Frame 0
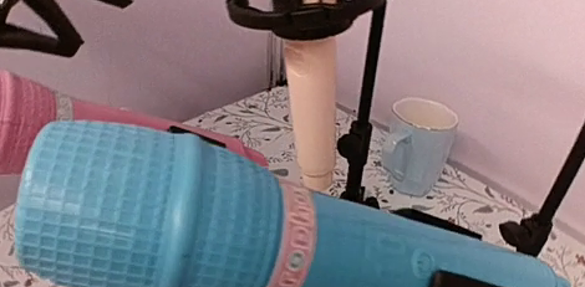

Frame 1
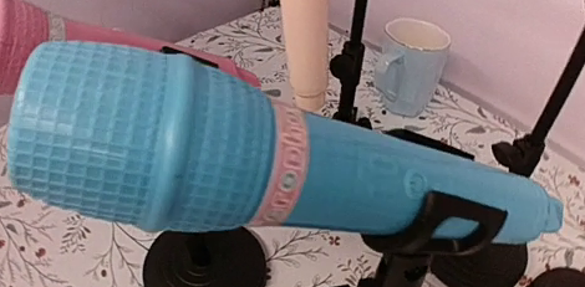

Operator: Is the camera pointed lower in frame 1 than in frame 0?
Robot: yes
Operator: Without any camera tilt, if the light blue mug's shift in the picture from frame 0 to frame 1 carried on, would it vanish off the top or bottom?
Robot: top
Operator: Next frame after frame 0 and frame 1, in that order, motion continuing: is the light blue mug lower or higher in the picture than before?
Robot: higher
